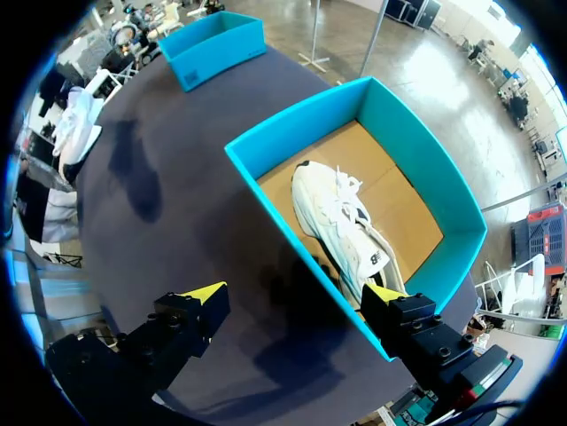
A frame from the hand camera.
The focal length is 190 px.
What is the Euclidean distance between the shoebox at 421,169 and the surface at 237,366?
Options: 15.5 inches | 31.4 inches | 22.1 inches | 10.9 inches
22.1 inches
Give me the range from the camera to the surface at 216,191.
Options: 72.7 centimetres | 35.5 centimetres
35.5 centimetres
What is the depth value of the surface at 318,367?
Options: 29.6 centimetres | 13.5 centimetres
29.6 centimetres
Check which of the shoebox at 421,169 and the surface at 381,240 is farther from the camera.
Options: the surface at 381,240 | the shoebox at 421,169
the shoebox at 421,169
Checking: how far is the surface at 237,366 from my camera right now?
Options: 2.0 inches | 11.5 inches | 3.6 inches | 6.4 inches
11.5 inches
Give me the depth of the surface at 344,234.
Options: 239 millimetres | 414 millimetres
239 millimetres
